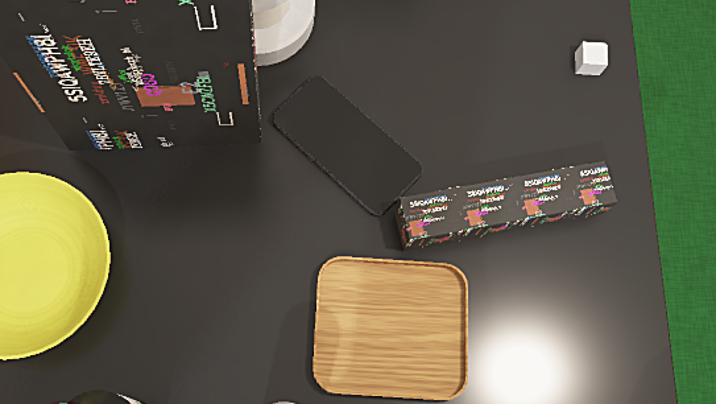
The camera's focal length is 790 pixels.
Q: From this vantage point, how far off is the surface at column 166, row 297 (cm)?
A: About 75.7 cm
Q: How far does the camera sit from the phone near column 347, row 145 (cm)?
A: About 81.1 cm
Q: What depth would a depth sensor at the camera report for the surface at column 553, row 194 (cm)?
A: About 77.9 cm
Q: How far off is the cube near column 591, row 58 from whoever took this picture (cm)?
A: About 84.5 cm
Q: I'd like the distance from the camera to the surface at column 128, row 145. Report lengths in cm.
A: About 79.2 cm
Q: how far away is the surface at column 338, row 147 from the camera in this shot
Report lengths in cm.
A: About 81.0 cm
